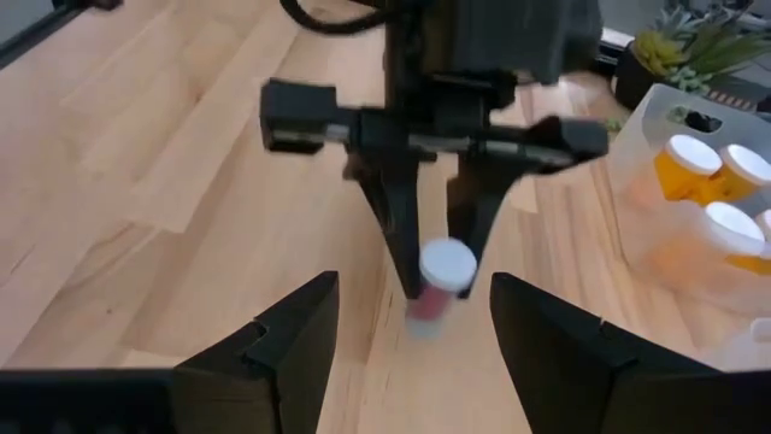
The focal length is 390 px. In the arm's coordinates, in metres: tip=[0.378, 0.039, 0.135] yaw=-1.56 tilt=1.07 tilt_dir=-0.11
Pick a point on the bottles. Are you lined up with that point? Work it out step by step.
Bottles: at (705, 193)
Spot straight below the gripper: (345, 412)
Gap right in the image ≈ 0.314 m
Gap up in the image ≈ 0.190 m
Image right, in the arm's axes = (cos(yaw), sin(yaw)) = (cos(-1.56), sin(-1.56)) = (0.011, -1.000)
Image up, in the arm's axes = (-sin(yaw), cos(yaw)) = (1.000, 0.011)
Move = gap right × image right + gap up × image up = 0.314 × (0.011, -1.000) + 0.190 × (1.000, 0.011) = (0.193, -0.312) m
Target = tip + move = (0.378, 0.039) + (0.193, -0.312) = (0.571, -0.273) m
Distance to move = √(0.193² + (-0.312)²) = 0.367 m
Lined up (within 0.02 m)? 0.367 ≥ 0.02, so no
